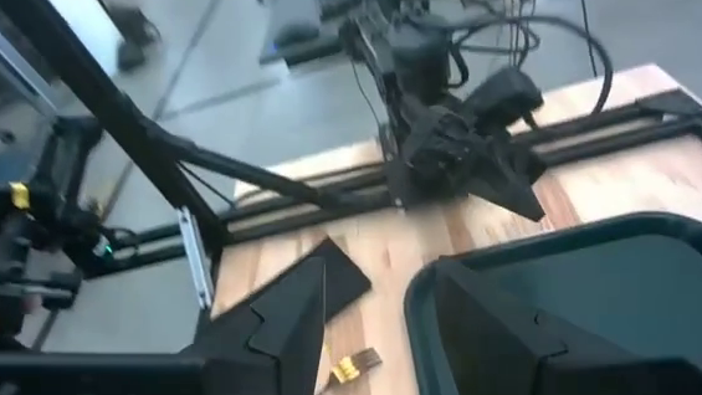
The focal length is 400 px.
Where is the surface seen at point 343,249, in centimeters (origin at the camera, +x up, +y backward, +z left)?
(-7.9, -61.6, 1.2)

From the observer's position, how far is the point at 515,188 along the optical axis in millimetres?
384

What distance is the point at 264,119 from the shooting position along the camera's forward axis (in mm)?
2183

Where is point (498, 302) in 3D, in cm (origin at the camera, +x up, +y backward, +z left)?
(-2.0, -7.7, -2.8)

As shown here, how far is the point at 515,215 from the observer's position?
56.3 cm

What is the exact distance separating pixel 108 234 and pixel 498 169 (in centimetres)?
67.3

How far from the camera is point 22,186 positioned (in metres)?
0.555

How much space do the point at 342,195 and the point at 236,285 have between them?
22.0 centimetres

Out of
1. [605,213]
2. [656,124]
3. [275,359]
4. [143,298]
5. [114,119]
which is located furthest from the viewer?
[143,298]

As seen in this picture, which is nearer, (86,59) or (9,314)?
(86,59)

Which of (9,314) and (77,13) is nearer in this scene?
(9,314)

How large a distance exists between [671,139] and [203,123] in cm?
225.1

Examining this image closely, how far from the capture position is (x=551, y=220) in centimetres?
54.5

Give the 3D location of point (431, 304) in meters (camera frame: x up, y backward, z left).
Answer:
(-0.136, -0.508, -0.102)

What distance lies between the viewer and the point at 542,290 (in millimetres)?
480

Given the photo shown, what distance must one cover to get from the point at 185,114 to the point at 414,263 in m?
2.332

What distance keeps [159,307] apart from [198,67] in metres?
2.670

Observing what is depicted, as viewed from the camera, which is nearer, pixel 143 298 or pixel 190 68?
pixel 143 298

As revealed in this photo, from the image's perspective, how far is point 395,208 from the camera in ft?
2.110

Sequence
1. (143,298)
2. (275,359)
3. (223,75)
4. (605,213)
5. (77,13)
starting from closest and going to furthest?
1. (275,359)
2. (605,213)
3. (143,298)
4. (223,75)
5. (77,13)

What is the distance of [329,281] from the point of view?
22.78 inches

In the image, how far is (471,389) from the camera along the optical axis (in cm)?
8.2

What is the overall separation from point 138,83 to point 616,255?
10.989ft
